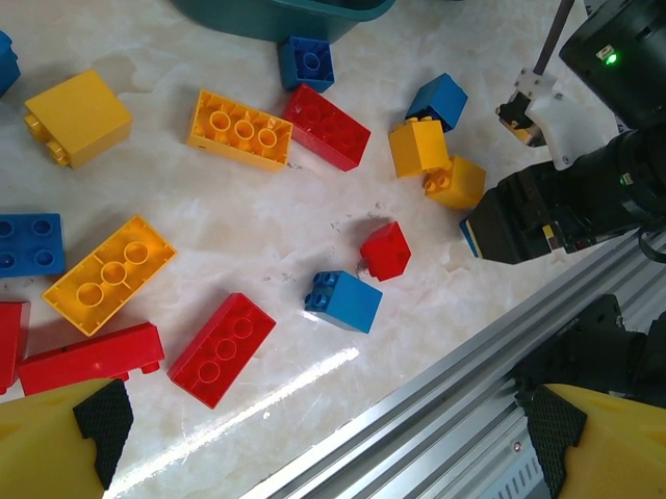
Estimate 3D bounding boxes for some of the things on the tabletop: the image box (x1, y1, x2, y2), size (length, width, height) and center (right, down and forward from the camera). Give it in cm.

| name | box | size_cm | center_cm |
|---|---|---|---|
| yellow toy brick | [24, 69, 132, 168] | [4.3, 3.5, 3.2] | [-13.9, -6.7, 22.2] |
| yellow toy brick | [186, 90, 292, 173] | [6.2, 3.6, 2.3] | [-6.2, -7.5, 27.2] |
| blue toy brick | [305, 271, 383, 333] | [4.5, 3.4, 3.2] | [0.3, 3.8, 29.4] |
| blue toy brick | [279, 36, 334, 94] | [3.9, 3.6, 2.4] | [-2.1, -13.1, 30.0] |
| red toy brick | [360, 221, 411, 282] | [4.2, 3.5, 3.4] | [3.9, 0.0, 31.7] |
| yellow toy brick | [389, 117, 451, 178] | [4.2, 3.3, 3.2] | [6.9, -8.3, 34.4] |
| blue toy brick | [406, 74, 468, 132] | [4.2, 3.6, 3.1] | [8.6, -12.3, 35.8] |

